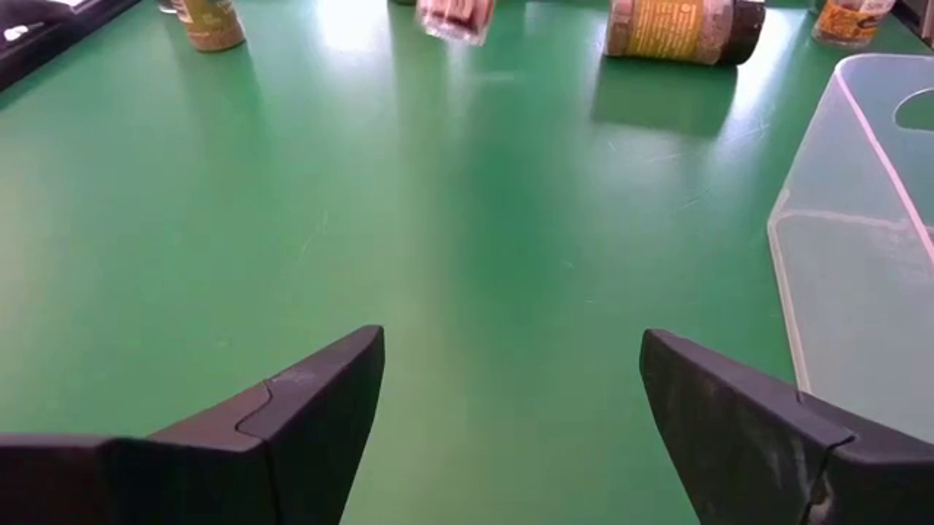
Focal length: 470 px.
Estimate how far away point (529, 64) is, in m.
0.366
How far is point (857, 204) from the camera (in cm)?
16.2
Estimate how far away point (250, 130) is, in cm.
31.9
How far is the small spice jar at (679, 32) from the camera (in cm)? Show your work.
True size ≈ 10.3 cm
Endpoints: (607, 32), (759, 32)
Size in pixels = 759 - 607 = 152 px
Depth = focal length · true size / size in pixels = 470 · 10.3 / 152 = 31.8 cm
